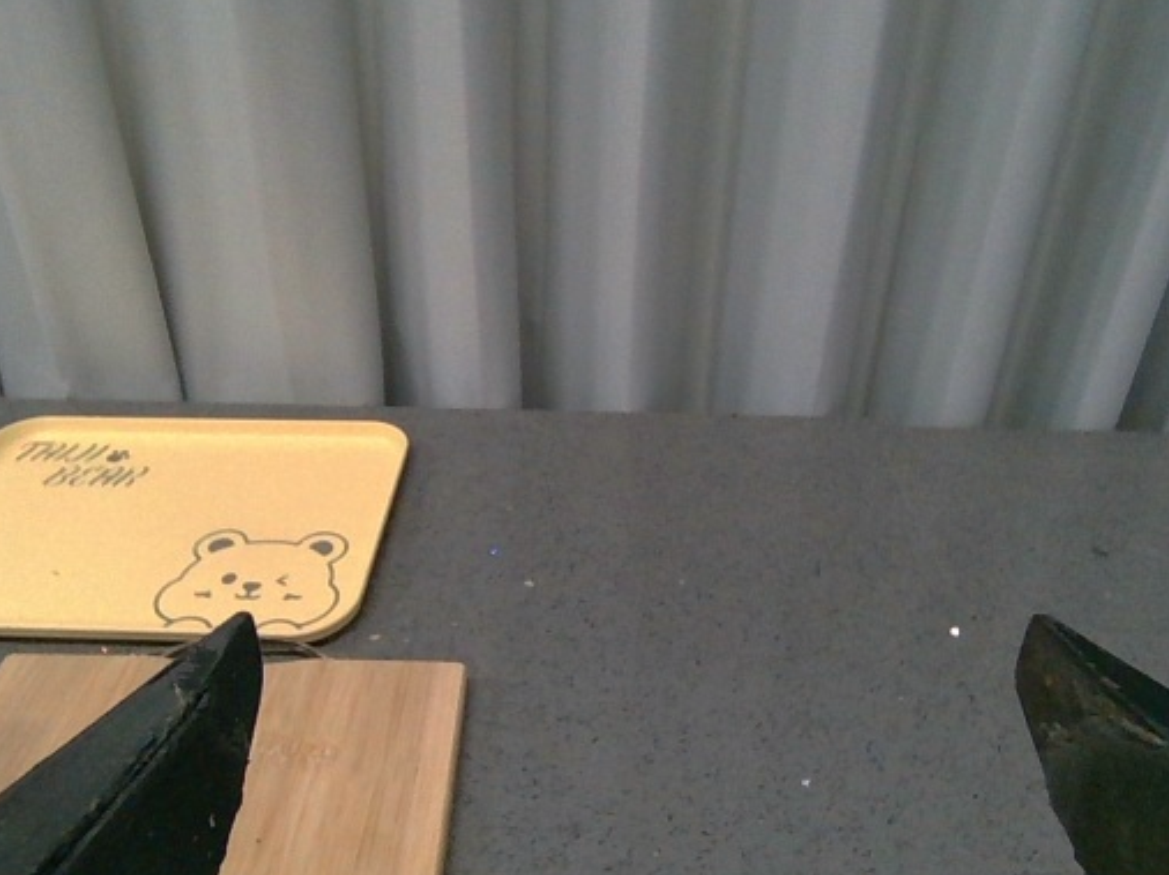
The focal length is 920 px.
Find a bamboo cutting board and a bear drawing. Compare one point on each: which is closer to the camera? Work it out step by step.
Bamboo cutting board: pixel (336, 859), depth ≈ 36.7 cm
Bear drawing: pixel (273, 580), depth ≈ 54.3 cm
Depths: 36.7 < 54.3
Answer: bamboo cutting board
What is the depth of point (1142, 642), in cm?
49.9
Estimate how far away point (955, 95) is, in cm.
63.0
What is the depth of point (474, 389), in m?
0.731
